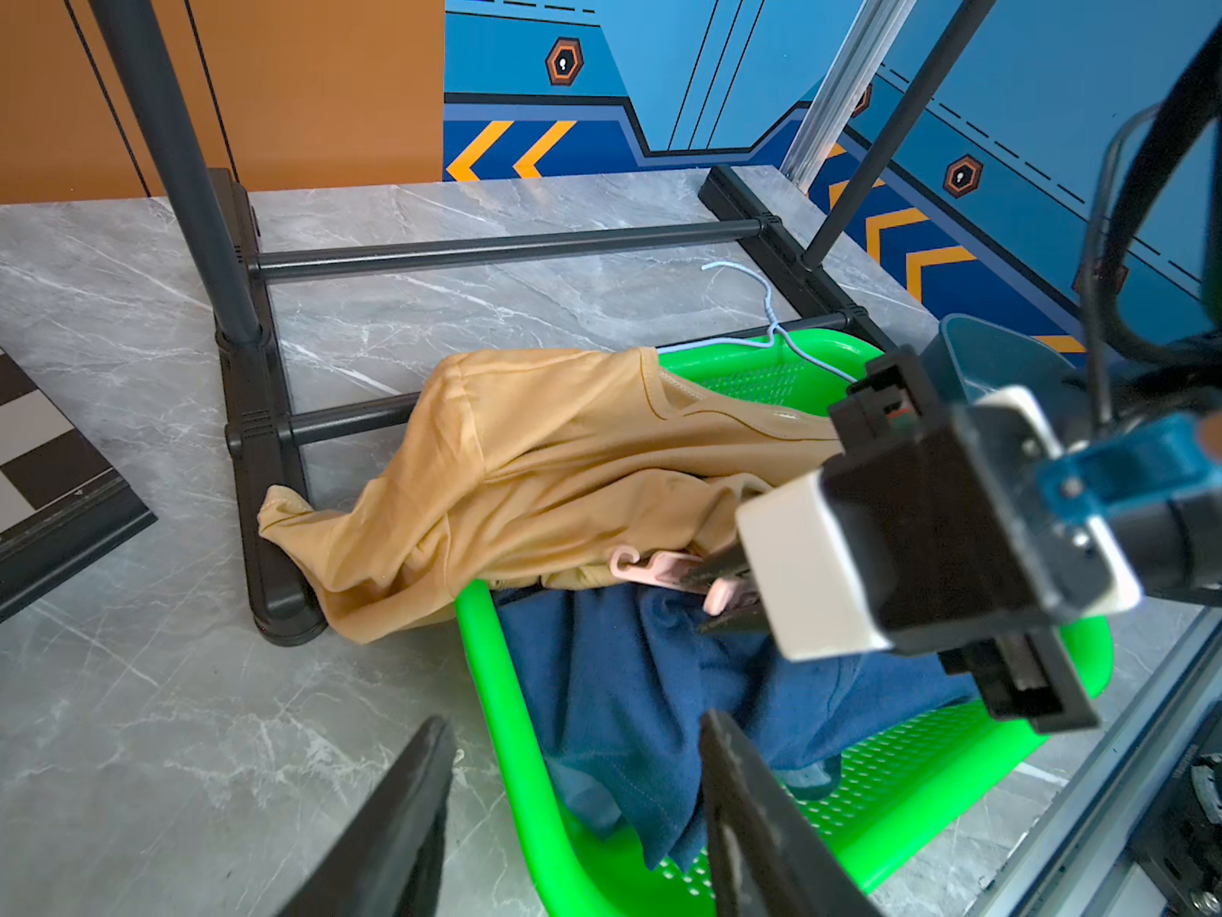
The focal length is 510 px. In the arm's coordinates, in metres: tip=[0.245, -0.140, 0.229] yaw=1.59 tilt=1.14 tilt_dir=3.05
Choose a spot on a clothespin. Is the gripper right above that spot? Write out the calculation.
Clothespin: pixel (656, 567)
Where the gripper would land: (503, 808)
Error right in the picture ≈ 0.051 m
Error up in the picture ≈ 0.077 m
Picture right, in the arm's axes = (cos(yaw), sin(yaw)) = (cos(1.59), sin(1.59)) = (-0.019, 1.000)
Picture up, in the arm's axes = (-sin(yaw), cos(yaw)) = (-1.000, -0.019)
Move = error right * picture right + error up * picture up = 0.051 * (-0.019, 1.000) + 0.077 * (-1.000, -0.019) = (-0.078, 0.050) m
Target = tip + move = (0.245, -0.140) + (-0.078, 0.050) = (0.167, -0.090) m
Length of the move = sqrt((-0.078)^2 + 0.050^2) = 0.093 m
Lined up (within 0.02 m)? 0.093 >= 0.02, so no
